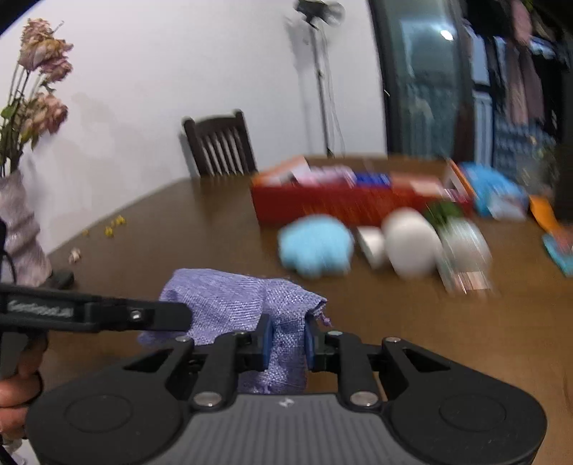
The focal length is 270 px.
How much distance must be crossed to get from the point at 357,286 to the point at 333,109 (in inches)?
70.66

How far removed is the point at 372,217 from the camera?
34.4 centimetres

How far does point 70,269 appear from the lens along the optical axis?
1.372ft

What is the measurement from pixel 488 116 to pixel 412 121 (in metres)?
1.868

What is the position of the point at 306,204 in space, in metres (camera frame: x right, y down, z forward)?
(0.028, -0.077, 0.380)

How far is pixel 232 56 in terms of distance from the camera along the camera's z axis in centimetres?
105.8

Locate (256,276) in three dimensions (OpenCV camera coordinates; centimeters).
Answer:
(-3.6, 2.1, 31.0)

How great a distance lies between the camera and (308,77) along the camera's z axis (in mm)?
1638

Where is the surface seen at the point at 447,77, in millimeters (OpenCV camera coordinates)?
(1150, -1304, 1324)

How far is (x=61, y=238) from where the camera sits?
576 millimetres

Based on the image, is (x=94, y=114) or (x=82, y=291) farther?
(x=94, y=114)

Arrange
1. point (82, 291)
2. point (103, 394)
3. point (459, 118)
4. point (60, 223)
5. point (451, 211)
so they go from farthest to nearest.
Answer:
point (459, 118) > point (60, 223) > point (82, 291) > point (451, 211) > point (103, 394)

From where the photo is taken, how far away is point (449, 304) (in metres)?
0.220

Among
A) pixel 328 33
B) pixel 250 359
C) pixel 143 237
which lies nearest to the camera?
pixel 250 359

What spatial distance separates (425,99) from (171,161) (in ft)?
5.802

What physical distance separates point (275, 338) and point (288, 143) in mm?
1770

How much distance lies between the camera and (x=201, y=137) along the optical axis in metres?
0.956

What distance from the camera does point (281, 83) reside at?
1490 millimetres

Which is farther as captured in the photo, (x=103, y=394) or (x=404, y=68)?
(x=404, y=68)

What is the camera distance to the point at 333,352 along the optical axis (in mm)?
95

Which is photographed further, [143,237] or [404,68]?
[404,68]

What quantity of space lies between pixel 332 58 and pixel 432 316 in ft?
6.301

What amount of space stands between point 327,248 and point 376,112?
5.791ft
